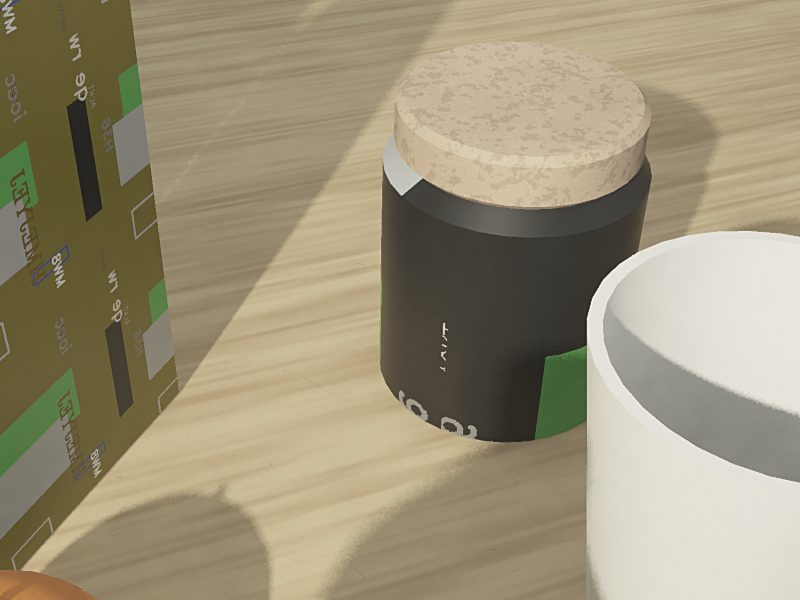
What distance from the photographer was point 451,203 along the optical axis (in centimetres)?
28.8

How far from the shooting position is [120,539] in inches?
11.91

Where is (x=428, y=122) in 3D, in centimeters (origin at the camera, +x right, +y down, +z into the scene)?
(0.7, -4.4, 28.6)

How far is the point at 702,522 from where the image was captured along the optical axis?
205 mm

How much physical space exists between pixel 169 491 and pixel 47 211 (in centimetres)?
9.2

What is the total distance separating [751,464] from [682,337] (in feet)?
0.137

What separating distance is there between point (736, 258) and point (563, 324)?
0.062 meters

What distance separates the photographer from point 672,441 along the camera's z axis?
19.9 centimetres

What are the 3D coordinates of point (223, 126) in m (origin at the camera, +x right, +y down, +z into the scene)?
(-0.073, -0.071, 0.475)

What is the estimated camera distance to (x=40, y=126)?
253mm

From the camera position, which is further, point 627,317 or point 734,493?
point 627,317

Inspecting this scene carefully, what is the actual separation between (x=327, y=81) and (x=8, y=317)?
27.3 cm

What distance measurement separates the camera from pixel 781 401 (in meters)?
0.266

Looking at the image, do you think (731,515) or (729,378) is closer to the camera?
(731,515)

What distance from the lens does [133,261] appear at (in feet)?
0.994

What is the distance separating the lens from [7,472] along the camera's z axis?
0.908ft

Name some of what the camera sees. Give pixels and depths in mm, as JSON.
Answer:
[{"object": "jar", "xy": [505, 232], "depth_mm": 283}]

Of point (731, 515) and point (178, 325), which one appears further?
point (178, 325)
